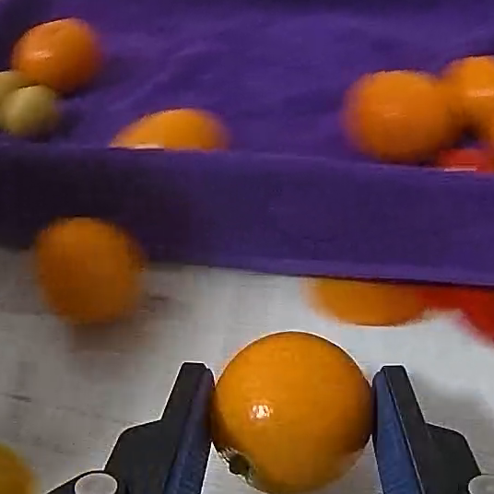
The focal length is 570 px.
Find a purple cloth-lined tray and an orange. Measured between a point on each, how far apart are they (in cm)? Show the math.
Purple cloth-lined tray: at (264, 43), depth ≈ 29.5 cm
Orange: at (289, 405), depth ≈ 10.4 cm
Offset across the image ≈ 13.7 cm
Depth offset = 29.5 − 10.4 = 19.1 cm
Total distance = √(offset across the image² + depth offset²) = √(13.7² + 19.1²) = 23.5 cm
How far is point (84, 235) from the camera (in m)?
0.160
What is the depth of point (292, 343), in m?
0.114
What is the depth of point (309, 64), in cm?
27.7
